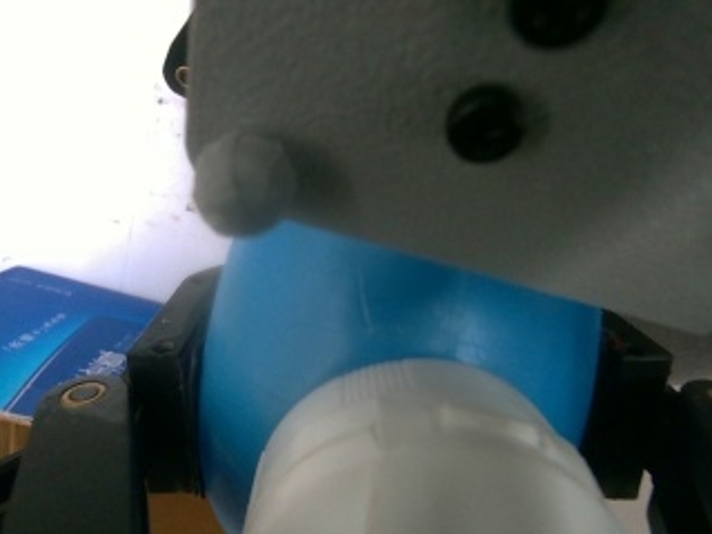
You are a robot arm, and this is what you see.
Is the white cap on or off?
On
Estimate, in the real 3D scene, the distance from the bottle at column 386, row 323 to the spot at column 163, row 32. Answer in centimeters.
Roughly 32.5 cm.
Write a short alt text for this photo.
A blue container with a white cap held between black gripper jaws, seen from close up.
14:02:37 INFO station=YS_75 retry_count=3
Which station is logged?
The logged station is YS_75.
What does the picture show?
A close view of black gripper fingers around a blue, white-capped container, with a grey textured part above and a blue printed item at the left.
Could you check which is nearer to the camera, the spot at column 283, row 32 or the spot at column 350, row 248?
The nearer one is the spot at column 283, row 32.
